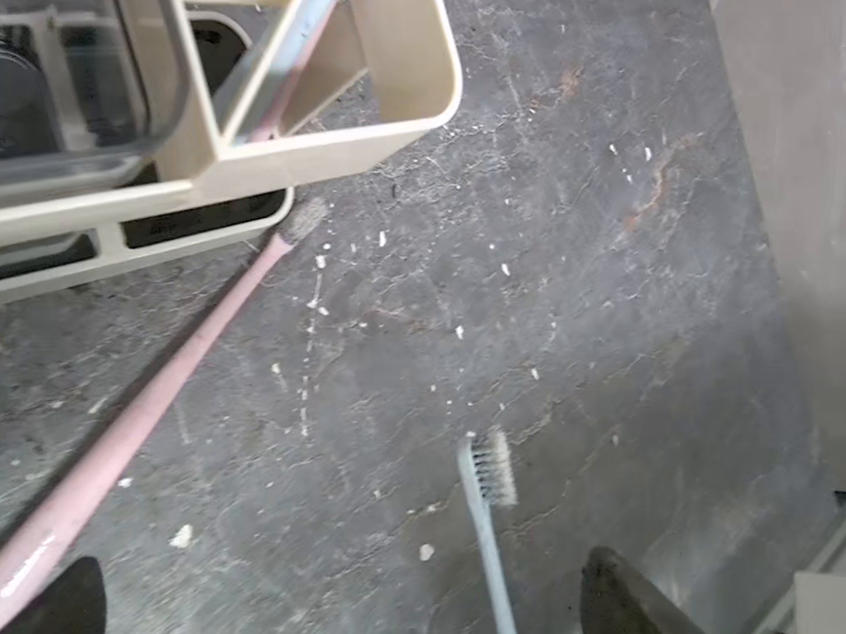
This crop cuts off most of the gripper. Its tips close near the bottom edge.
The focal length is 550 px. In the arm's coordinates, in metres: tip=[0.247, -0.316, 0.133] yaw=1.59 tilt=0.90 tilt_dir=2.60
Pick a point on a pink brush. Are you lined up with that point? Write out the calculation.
Pink brush: at (11, 582)
Going straight down, the gripper lands at: (155, 513)
Error right in the picture ≈ -0.041 m
Error up in the picture ≈ -0.014 m
Picture right, in the arm's axes = (cos(yaw), sin(yaw)) = (cos(1.59), sin(1.59)) = (-0.019, 1.000)
Picture up, in the arm's axes = (-sin(yaw), cos(yaw)) = (-1.000, -0.019)
Move = error right × picture right + error up × picture up = -0.041 × (-0.019, 1.000) + (-0.014) × (-1.000, -0.019) = (0.015, -0.041) m
Target = tip + move = (0.247, -0.316) + (0.015, -0.041) = (0.262, -0.357) m
Distance to move = √(0.015² + (-0.041)²) = 0.044 m
Lined up (within 0.02 m)? 0.044 ≥ 0.02, so no
